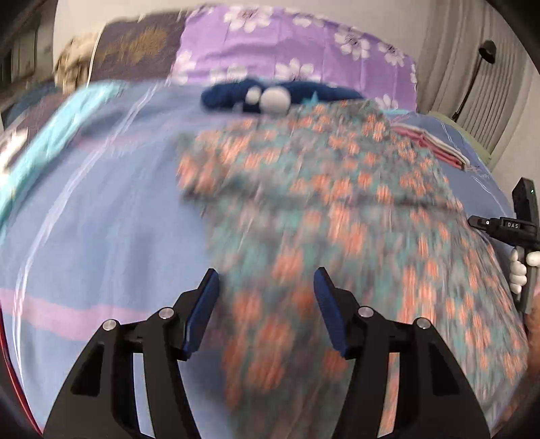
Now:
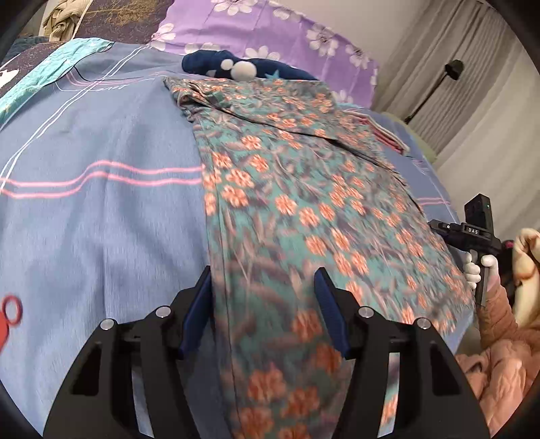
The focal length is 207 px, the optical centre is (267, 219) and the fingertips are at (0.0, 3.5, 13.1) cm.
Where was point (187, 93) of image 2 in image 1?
[191, 179]
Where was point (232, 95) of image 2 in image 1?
[259, 157]
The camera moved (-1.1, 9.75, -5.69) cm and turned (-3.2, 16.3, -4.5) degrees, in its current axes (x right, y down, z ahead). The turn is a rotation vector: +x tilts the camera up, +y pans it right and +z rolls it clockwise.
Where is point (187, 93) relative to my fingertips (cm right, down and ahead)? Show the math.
In image 1: (191, 179)
Lens distortion: too large to triangulate
Depth by eye ~ 19.2 cm
Right of the camera ~ -9.2 cm
Down from the camera ~ -14.3 cm
From the fingertips = (right, down, depth) - fingertips = (-9.2, -14.3, 19.2) - (0.0, 3.5, 13.1) = (-9.2, -17.8, 6.1) cm
Between the fingers? no
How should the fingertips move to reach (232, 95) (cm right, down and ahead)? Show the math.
In image 1: (259, 157)
Lens distortion: too large to triangulate
Depth by eye ~ 26.8 cm
Right of the camera ~ -5.3 cm
Down from the camera ~ -18.5 cm
From the fingertips = (right, down, depth) - fingertips = (-5.3, -18.5, 26.8) - (0.0, 3.5, 13.1) = (-5.3, -22.0, 13.7) cm
Between the fingers? no
